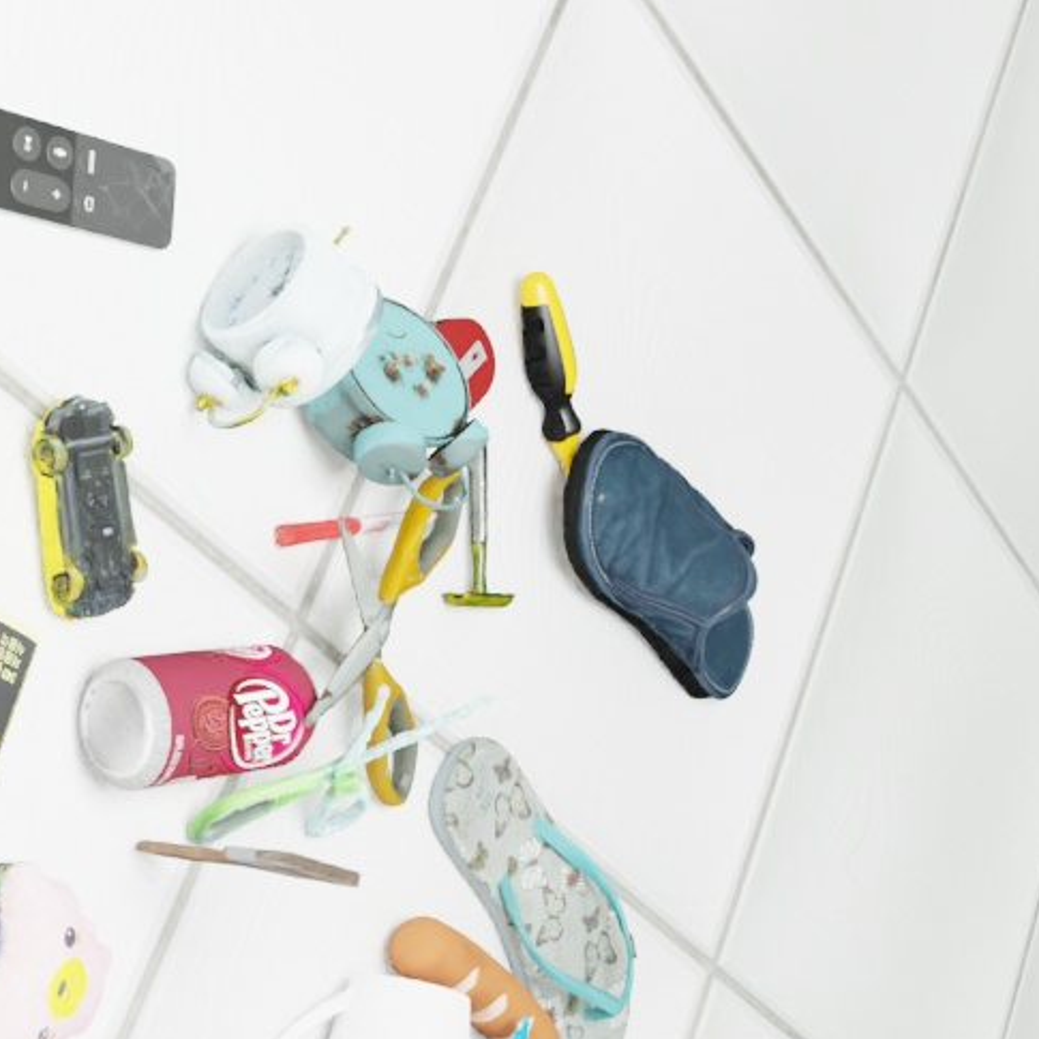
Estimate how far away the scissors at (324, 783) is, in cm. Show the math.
Edge pixels: (217, 845), (490, 700)
Real size across the line of sight ≈ 15.8 cm
Apparent size = sqrt((490 - 217)^2 + (845 - 700)^2) = 309 px
Focal length ≈ 1970 px
Distance = focal length * real size / apparent size = 1970 * 15.8 / 309 = 100.7 cm
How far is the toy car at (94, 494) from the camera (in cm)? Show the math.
Edge pixels: (74, 396), (97, 617)
Real size across the line of sight ≈ 10.4 cm
Apparent size = sqrt((97 - 74)^2 + (617 - 396)^2) = 222 px
Distance = focal length * real size / apparent size = 1970 * 10.4 / 222 = 92.3 cm
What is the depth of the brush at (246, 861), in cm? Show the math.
Edge pixels: (141, 841), (359, 876)
Real size across the line of sight ≈ 10.4 cm
Apparent size = sqrt((359 - 141)^2 + (876 - 841)^2) = 221 px
Distance = focal length * real size / apparent size = 1970 * 10.4 / 221 = 92.7 cm
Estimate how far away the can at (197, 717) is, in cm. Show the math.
Edge pixels: (77, 727), (316, 697)
Real size across the line of sight ≈ 11.8 cm
Apparent size = sqrt((316 - 77)^2 + (727 - 697)^2) = 241 px
Distance = focal length * real size / apparent size = 1970 * 11.8 / 241 = 96.5 cm
